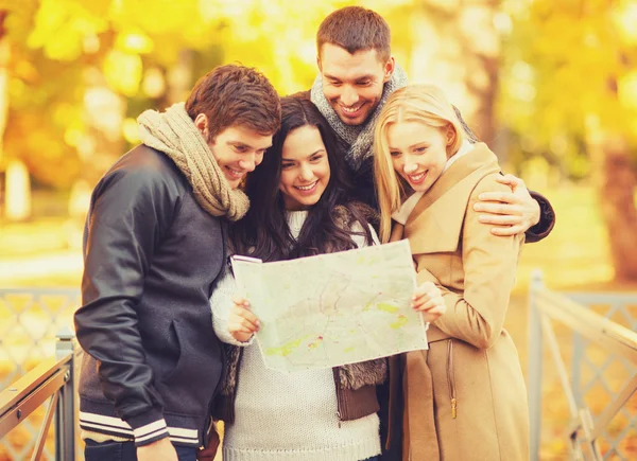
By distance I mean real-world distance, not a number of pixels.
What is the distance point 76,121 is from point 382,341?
12402mm

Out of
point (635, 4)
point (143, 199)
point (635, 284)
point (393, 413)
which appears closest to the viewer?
point (143, 199)

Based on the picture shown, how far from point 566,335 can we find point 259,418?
8101mm

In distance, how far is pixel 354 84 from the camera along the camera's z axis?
305 centimetres

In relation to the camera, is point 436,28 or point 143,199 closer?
point 143,199

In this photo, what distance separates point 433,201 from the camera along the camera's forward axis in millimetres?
2740

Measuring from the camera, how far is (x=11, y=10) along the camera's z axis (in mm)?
6473

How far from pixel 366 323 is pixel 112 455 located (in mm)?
899

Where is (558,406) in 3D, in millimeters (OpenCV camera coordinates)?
(2125, 1558, 6918)

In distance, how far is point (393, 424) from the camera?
113 inches

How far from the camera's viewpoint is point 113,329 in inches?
87.8

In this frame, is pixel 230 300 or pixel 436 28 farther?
pixel 436 28

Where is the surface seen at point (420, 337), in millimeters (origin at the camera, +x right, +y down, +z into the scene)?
(310, 325, 2371)

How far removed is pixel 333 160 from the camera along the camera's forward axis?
2.91 m

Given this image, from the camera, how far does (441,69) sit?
626 centimetres

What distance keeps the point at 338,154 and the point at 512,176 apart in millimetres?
646

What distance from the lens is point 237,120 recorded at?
2.44 metres

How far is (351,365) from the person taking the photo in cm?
264

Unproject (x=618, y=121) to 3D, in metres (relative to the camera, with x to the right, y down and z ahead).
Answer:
(3.47, -1.26, 9.05)

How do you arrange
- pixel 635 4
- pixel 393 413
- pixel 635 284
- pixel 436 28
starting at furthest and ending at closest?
pixel 635 284
pixel 635 4
pixel 436 28
pixel 393 413

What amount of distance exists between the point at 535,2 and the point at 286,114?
7.58 m

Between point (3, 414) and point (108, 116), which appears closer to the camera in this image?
point (3, 414)

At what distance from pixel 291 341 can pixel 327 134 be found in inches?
34.5
